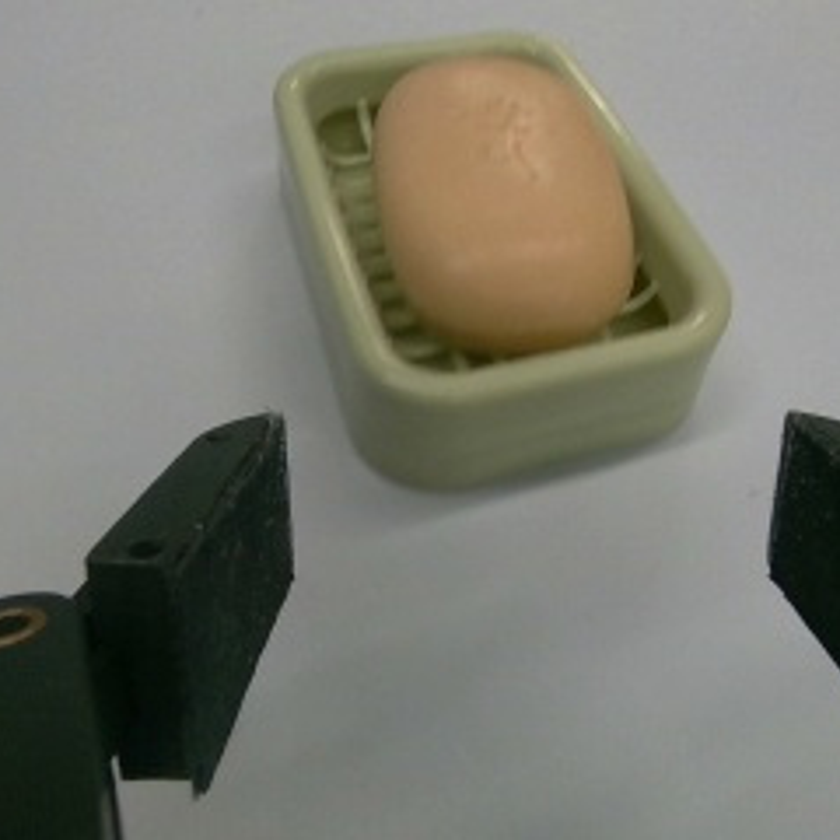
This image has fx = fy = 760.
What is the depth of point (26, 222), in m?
0.21
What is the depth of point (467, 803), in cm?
13.6
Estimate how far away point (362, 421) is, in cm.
16.5
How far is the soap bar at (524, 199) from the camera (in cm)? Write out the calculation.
Real span ≈ 5.3 cm
Endpoints: (381, 223), (619, 184)
Span in pixels = √((619 - 381)² + (223 - 184)²) = 241 px
Distance from the camera = focal length × real span / span in pixels = 760 × 5.3 / 241 = 16.7 cm
